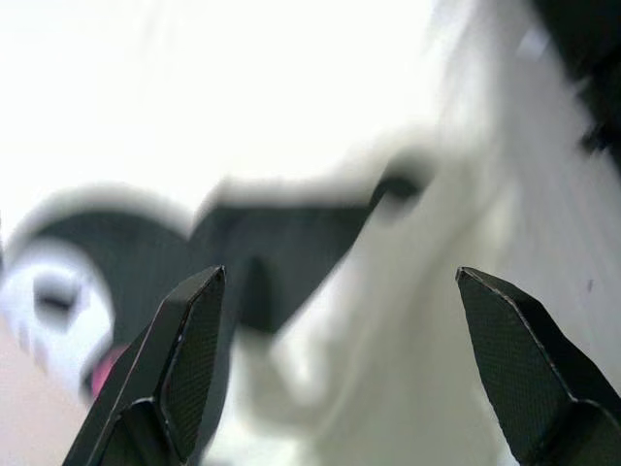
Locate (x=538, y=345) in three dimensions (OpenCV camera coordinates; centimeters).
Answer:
(4.3, 2.2, 7.4)

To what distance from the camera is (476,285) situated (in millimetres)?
99

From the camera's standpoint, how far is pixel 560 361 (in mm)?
70

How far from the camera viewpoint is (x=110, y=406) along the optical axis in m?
0.063

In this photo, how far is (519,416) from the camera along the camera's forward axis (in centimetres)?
7.7

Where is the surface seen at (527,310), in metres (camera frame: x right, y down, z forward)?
(0.046, 0.018, 0.082)

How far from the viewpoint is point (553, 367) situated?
0.069 metres

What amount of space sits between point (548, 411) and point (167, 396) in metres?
0.067

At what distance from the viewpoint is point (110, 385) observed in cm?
6.7

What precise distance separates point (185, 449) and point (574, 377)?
0.233 feet

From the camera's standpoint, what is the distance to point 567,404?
6.4 centimetres

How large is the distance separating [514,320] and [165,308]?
0.239 ft

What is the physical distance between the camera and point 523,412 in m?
0.076

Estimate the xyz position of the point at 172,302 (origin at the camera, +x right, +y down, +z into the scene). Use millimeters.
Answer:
(-29, 16, 83)

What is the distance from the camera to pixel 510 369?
0.081 m

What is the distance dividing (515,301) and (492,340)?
1.1cm

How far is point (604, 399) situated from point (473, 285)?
3.8cm
